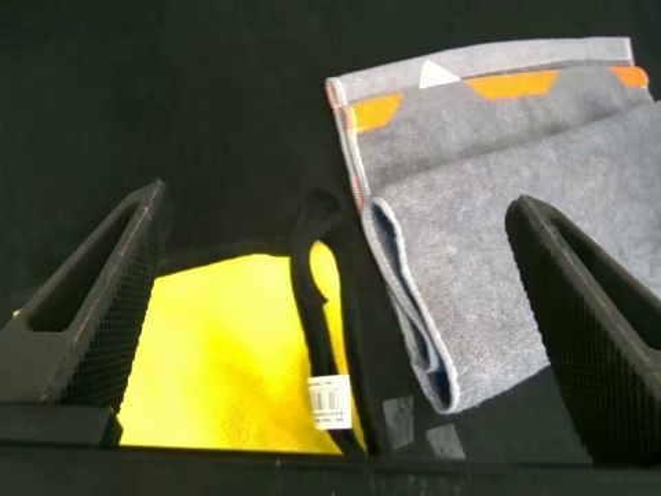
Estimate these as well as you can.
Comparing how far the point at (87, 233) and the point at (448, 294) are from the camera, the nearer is the point at (87, 233).
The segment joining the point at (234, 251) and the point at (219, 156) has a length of 72 millimetres.
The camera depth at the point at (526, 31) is 390 millimetres.
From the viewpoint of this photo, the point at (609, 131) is 370 millimetres away.
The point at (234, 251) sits 221 millimetres from the camera.
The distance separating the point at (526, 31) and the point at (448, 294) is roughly 254 millimetres.
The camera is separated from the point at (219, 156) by 261 millimetres.
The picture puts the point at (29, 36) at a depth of 231 millimetres.
